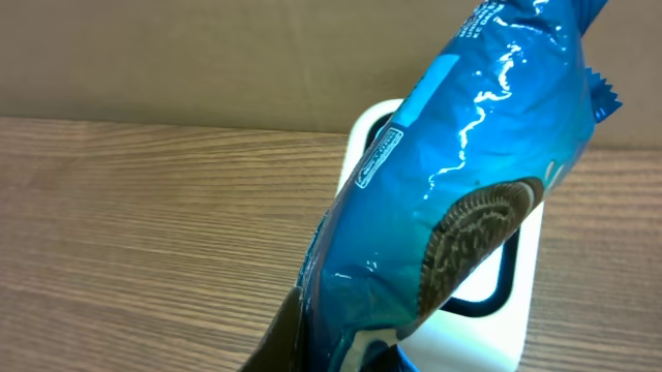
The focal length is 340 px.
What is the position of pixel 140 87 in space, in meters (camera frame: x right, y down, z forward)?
(-0.167, -0.087, 0.297)

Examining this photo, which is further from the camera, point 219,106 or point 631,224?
point 219,106

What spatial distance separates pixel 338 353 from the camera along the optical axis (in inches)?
2.73

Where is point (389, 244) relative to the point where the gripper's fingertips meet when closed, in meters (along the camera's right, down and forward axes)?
(0.014, -0.022, -0.022)

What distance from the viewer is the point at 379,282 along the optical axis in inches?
2.82

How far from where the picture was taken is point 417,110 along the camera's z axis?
0.079 meters

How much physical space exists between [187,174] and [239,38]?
123 millimetres

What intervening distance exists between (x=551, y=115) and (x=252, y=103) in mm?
245

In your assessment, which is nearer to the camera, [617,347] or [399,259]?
[399,259]

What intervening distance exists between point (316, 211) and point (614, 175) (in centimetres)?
20.7

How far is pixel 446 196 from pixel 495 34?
0.124ft

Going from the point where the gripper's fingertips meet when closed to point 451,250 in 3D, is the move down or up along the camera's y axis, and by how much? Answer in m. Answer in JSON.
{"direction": "up", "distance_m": 0.020}

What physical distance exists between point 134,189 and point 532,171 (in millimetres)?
300

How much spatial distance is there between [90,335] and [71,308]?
0.029m

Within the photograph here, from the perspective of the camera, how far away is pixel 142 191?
28.6 cm

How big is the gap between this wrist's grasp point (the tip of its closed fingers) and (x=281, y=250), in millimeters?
146

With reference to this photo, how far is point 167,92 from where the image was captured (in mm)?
295

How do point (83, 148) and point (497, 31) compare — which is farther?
point (83, 148)

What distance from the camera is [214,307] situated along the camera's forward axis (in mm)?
223

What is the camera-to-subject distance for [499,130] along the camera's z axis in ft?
0.249

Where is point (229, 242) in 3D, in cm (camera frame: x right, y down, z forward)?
(-7.3, 4.3, 24.7)

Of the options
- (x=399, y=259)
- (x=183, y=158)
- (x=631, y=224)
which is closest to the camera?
(x=399, y=259)

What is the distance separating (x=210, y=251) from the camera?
0.805 ft

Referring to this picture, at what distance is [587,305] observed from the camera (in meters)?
0.188

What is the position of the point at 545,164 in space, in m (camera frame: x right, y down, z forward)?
(0.054, -0.005, 0.082)

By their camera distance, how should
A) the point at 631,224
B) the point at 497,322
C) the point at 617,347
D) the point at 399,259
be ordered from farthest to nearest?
the point at 631,224 > the point at 617,347 > the point at 497,322 > the point at 399,259

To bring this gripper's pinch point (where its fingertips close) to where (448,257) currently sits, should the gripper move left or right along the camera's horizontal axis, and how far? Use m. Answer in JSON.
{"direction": "right", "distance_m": 0.027}
